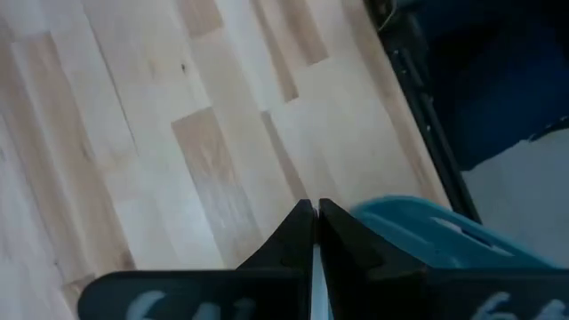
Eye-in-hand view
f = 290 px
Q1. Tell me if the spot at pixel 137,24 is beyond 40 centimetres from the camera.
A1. no

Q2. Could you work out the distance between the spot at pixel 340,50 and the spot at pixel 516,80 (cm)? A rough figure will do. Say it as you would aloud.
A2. thirty-seven centimetres

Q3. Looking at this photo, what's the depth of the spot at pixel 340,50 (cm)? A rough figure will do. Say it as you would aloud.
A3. twenty-nine centimetres

